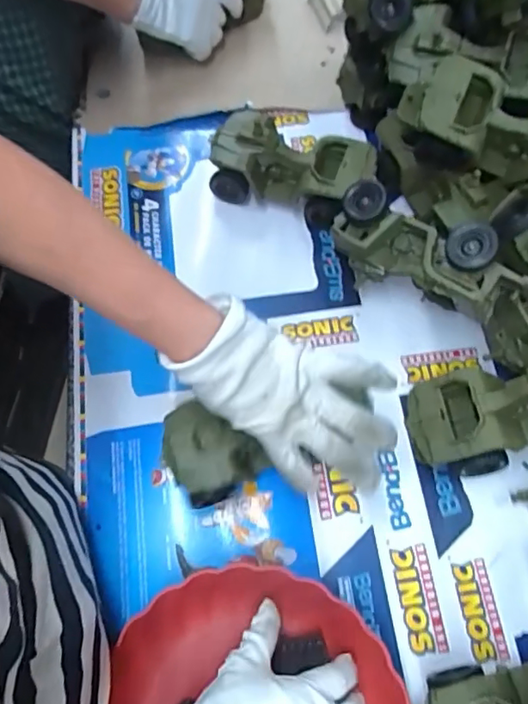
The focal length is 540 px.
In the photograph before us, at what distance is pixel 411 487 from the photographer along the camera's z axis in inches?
20.06

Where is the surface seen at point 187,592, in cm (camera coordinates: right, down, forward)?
(-6.3, 19.6, 44.4)

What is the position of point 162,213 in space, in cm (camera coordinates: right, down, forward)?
(-11.9, -16.2, 63.8)

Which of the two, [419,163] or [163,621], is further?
[419,163]

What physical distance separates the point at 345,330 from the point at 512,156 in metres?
0.236

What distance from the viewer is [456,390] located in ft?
1.588

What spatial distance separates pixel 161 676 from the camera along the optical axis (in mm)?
447

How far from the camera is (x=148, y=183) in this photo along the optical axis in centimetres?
64.6

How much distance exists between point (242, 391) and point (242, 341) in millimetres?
38

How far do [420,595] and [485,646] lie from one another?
64 millimetres

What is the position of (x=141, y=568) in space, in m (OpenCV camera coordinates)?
(-0.110, 0.194, 0.488)

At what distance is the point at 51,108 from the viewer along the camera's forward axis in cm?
65.4

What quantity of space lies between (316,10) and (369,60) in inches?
8.30

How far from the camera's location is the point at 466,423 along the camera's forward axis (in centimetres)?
48.5

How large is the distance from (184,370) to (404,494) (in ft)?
0.838

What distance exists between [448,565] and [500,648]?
7.4 centimetres

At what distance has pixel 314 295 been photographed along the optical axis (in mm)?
590

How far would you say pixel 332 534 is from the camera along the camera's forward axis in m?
0.496

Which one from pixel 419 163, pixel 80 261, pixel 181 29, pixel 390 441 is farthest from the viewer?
pixel 181 29

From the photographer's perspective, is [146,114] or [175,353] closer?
[175,353]

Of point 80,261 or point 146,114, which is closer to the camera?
point 80,261

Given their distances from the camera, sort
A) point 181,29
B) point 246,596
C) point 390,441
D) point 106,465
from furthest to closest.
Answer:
point 181,29
point 106,465
point 246,596
point 390,441

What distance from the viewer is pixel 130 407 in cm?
54.4
